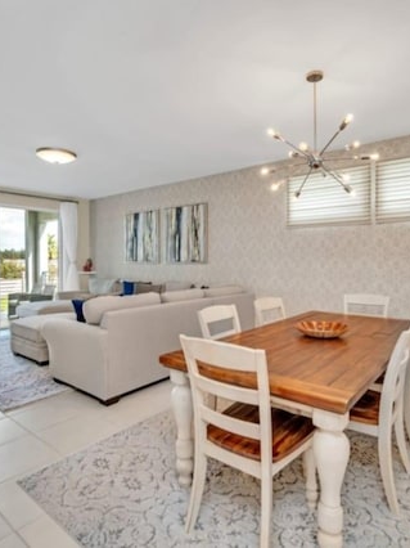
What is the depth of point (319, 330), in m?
2.201
